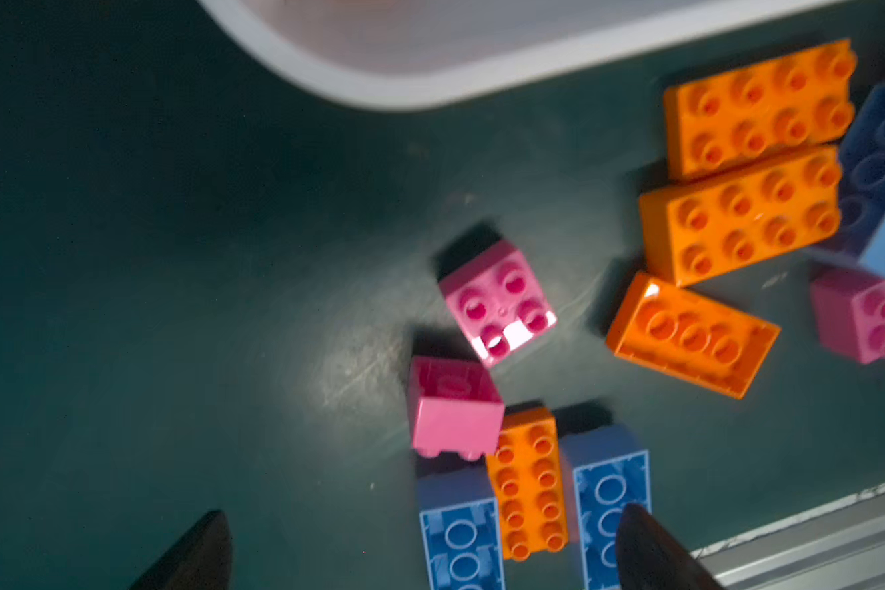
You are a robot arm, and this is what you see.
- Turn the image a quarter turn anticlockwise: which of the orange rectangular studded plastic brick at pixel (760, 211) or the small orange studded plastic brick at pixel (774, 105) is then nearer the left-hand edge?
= the small orange studded plastic brick
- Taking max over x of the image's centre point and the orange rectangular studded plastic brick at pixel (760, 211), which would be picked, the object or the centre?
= the object
